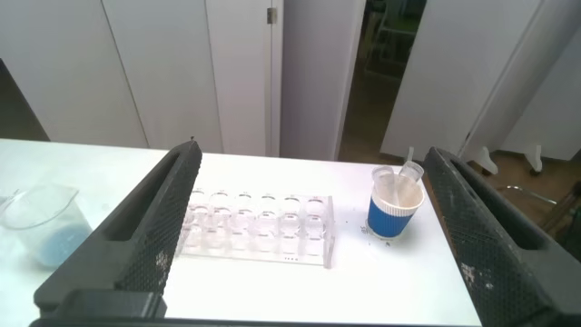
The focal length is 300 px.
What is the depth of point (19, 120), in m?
1.786
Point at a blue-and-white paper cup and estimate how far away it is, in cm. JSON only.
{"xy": [388, 217], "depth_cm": 43.8}
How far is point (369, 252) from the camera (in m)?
0.459
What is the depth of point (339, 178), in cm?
58.3
